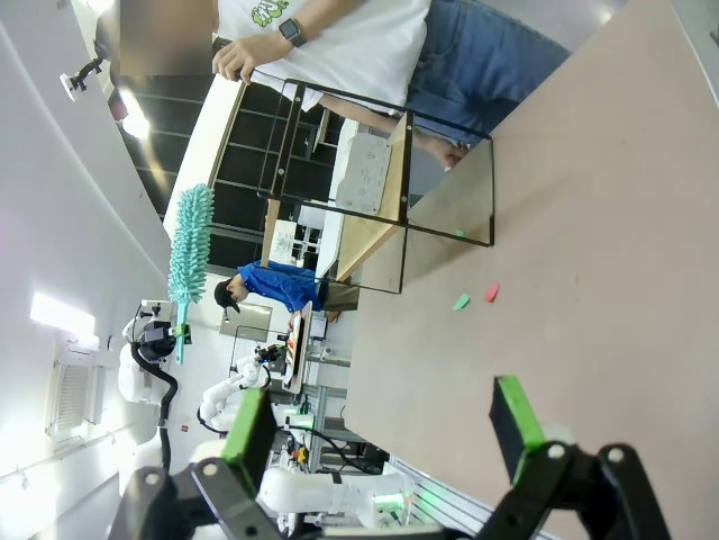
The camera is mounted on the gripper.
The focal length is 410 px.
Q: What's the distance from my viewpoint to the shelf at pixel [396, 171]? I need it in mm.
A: 609 mm.
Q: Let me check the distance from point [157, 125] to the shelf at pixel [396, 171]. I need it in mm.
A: 5430 mm.
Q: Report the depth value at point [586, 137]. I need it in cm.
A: 41.4 cm.
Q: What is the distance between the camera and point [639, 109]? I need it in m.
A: 0.329 m.
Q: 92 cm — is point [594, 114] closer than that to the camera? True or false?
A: True.
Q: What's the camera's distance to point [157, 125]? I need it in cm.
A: 480.9 cm.
